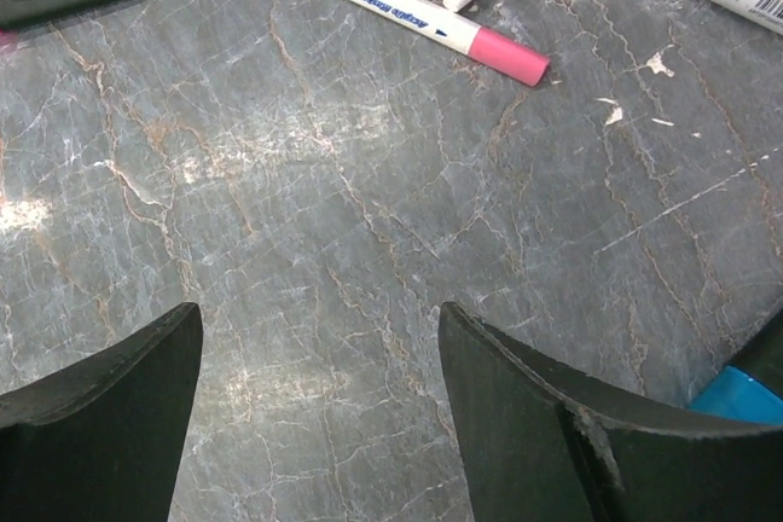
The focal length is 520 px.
Q: If the robot's rightward approach in the camera view was meant to end in line with the blue-capped marker at (781, 372), which error did it make, stopped short or overshot?
A. overshot
B. stopped short
A: B. stopped short
Q: If the robot shifts sideways to the camera's left, does it go toward or away from the blue-capped marker at (781, 372)?
A. away from
B. toward
A: A. away from
